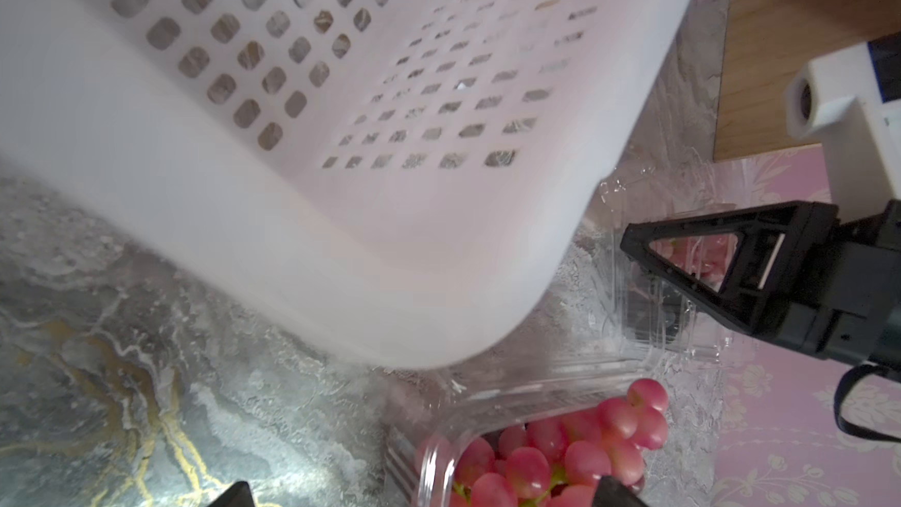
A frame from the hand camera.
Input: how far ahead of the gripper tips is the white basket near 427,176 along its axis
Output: 3.0 cm
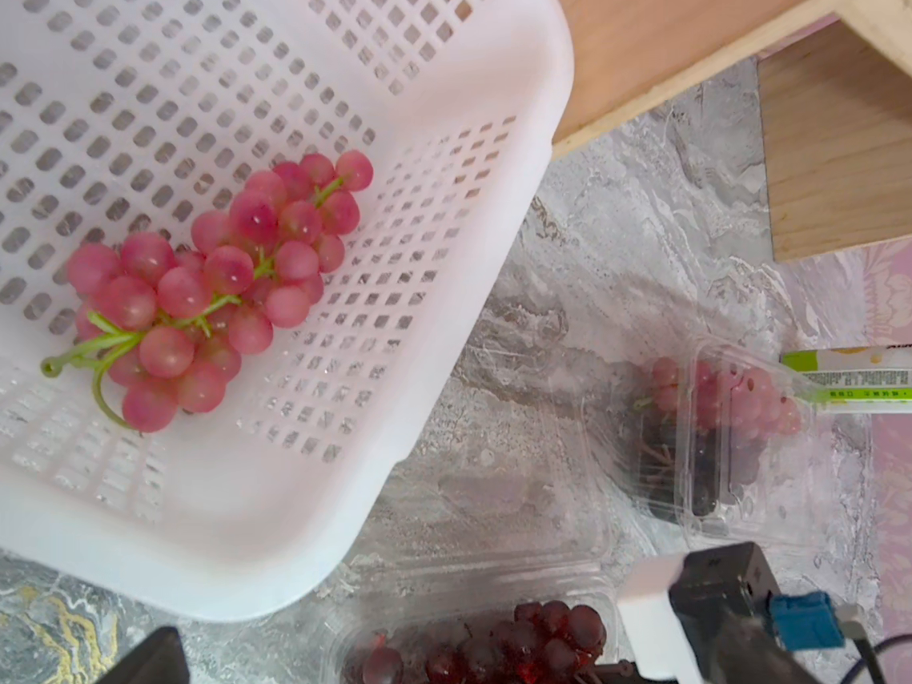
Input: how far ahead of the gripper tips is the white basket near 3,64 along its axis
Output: 17.2 cm
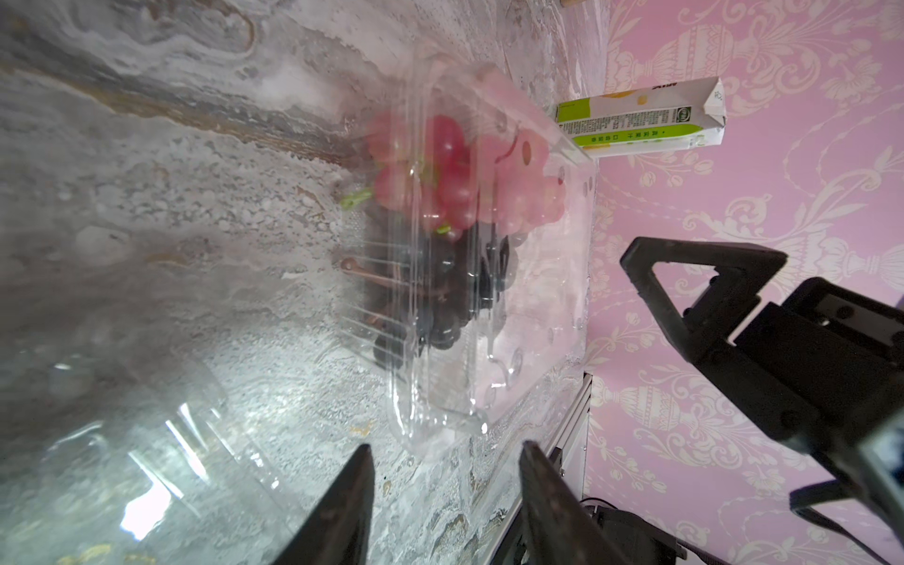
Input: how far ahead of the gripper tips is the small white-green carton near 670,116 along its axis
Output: 24.9 cm
